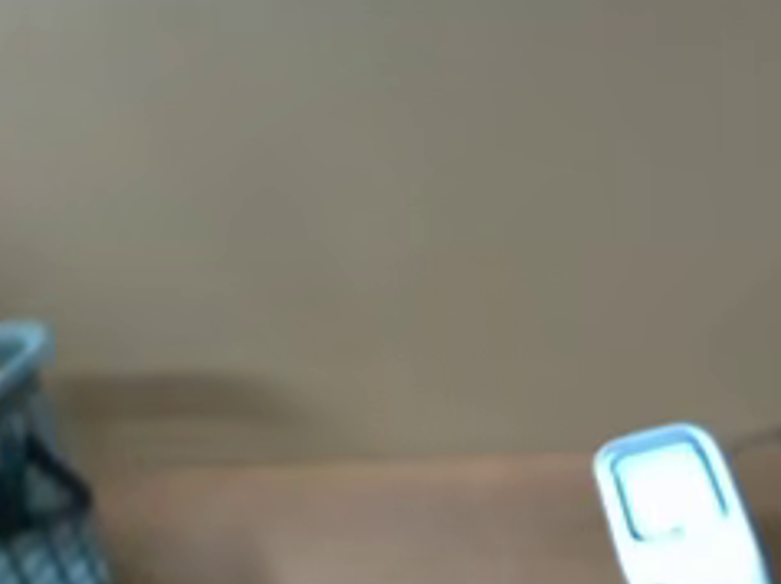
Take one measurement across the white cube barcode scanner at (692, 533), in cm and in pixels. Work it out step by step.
True span ≈ 9.3 cm
Opposite edges: (618, 558), (746, 516)
Span in pixels = √((746 − 618)² + (558 − 516)²) = 135 px
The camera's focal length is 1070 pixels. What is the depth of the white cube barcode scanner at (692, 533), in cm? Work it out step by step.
Distance from the camera = focal length × true span / span in pixels = 1070 × 9.3 / 135 = 73.7 cm
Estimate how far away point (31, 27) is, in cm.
100.2
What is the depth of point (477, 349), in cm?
96.7
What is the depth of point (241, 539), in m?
1.034
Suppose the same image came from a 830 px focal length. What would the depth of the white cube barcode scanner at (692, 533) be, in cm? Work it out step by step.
Distance from the camera = focal length × true span / span in pixels = 830 × 9.3 / 135 = 57.2 cm
